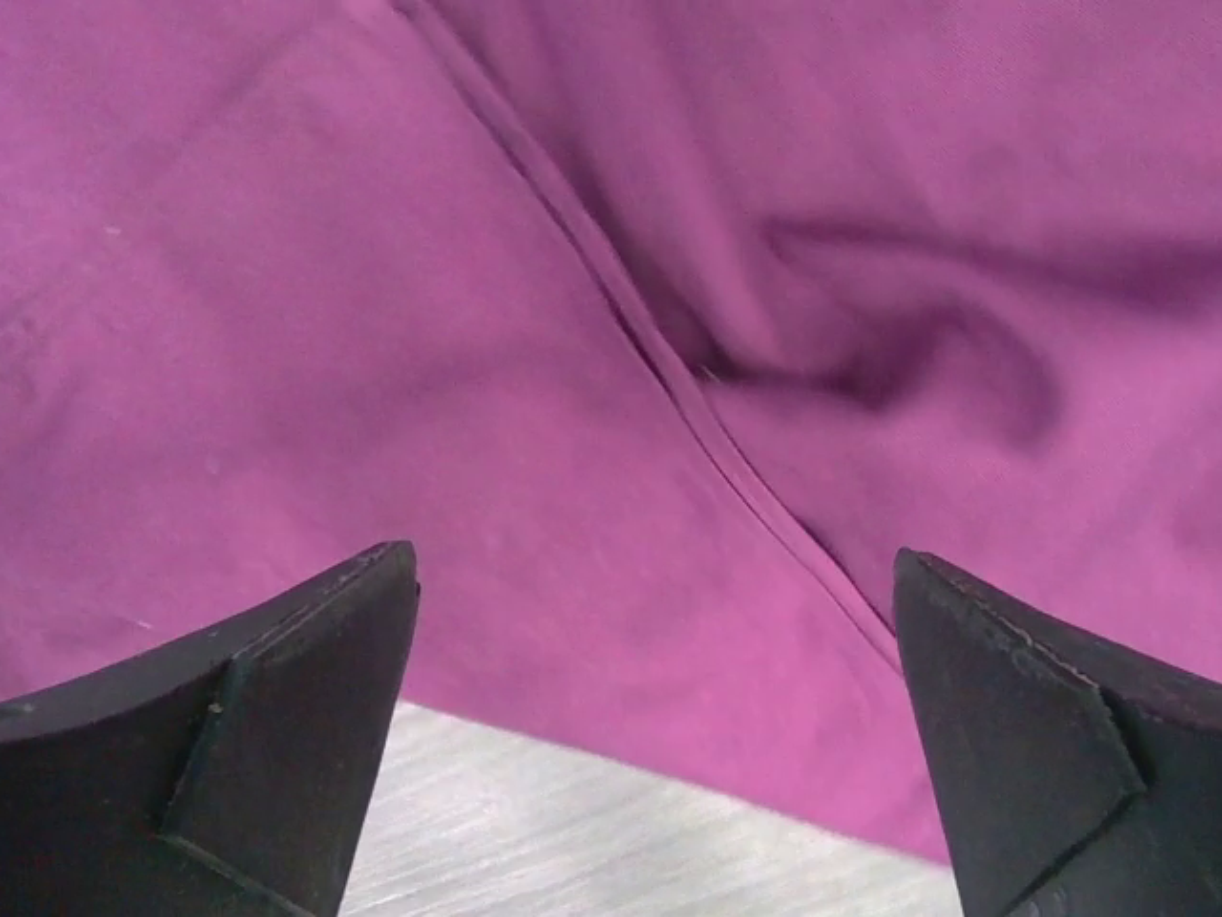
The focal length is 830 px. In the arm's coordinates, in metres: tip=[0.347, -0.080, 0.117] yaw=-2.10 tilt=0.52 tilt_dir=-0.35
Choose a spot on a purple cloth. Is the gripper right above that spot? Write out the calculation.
Purple cloth: pixel (657, 300)
Spot straight below the gripper: (691, 407)
Error right in the picture ≈ -0.010 m
Error up in the picture ≈ 0.031 m
Picture right, in the arm's axes = (cos(yaw), sin(yaw)) = (cos(-2.10), sin(-2.10)) = (-0.505, -0.863)
Picture up, in the arm's axes = (-sin(yaw), cos(yaw)) = (0.863, -0.505)
Move = error right × picture right + error up × picture up = -0.010 × (-0.505, -0.863) + 0.031 × (0.863, -0.505) = (0.032, -0.007) m
Target = tip + move = (0.347, -0.080) + (0.032, -0.007) = (0.379, -0.087) m
Distance to move = √(0.032² + (-0.007)²) = 0.033 m
Lined up (within 0.02 m)? 0.033 ≥ 0.02, so no
